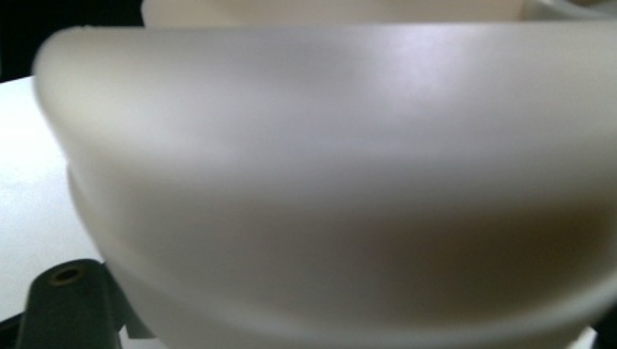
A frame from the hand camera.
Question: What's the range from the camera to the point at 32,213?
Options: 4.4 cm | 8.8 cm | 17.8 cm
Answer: 17.8 cm

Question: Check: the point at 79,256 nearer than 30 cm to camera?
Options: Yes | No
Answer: Yes

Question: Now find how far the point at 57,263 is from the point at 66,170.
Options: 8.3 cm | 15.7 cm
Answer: 8.3 cm

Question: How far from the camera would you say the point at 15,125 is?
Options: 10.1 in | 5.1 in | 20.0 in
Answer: 10.1 in

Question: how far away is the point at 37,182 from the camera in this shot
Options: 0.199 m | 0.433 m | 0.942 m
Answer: 0.199 m

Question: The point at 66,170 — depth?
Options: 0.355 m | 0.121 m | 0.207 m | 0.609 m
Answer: 0.207 m

